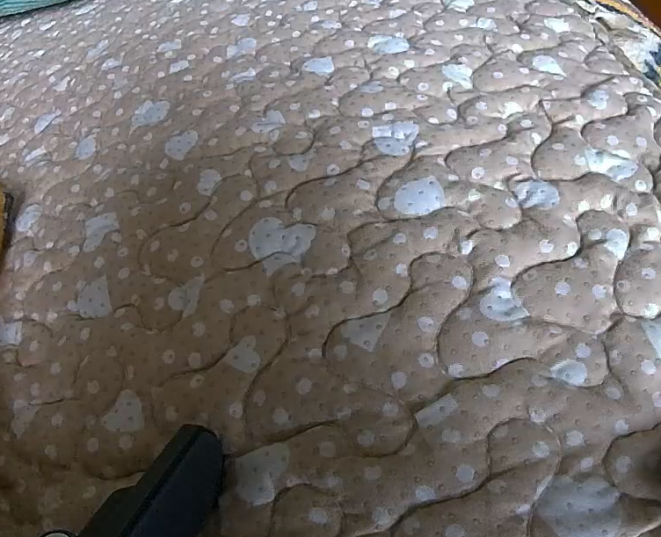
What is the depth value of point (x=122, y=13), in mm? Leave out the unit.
262
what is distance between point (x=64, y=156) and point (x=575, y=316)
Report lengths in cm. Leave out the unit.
17.9
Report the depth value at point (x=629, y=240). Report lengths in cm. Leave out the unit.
11.5
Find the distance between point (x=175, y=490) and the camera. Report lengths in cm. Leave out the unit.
8.7
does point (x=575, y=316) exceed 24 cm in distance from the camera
no
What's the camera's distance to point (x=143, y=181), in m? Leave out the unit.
0.162
